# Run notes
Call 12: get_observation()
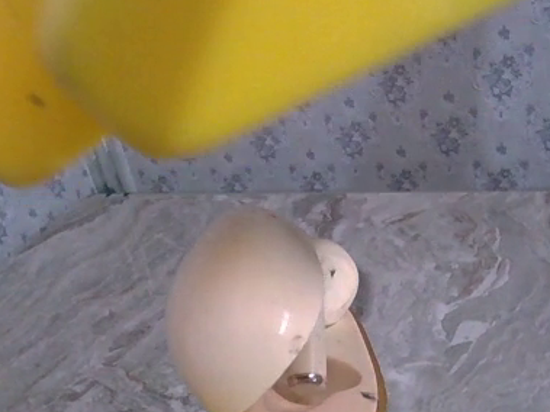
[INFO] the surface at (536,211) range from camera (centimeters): 55.1
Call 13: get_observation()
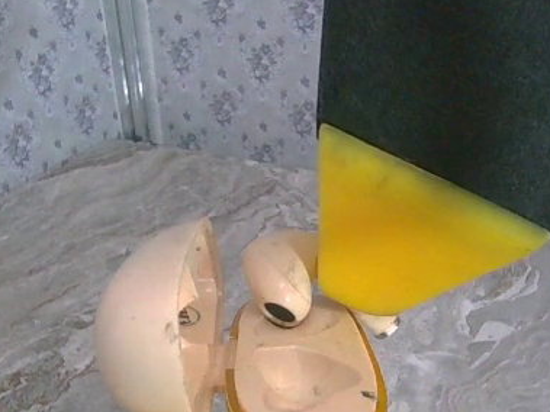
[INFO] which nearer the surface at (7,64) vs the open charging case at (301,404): open charging case at (301,404)
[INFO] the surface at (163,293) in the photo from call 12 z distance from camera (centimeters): 53.5
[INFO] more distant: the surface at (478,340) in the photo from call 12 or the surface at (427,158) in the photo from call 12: surface at (427,158) in the photo from call 12
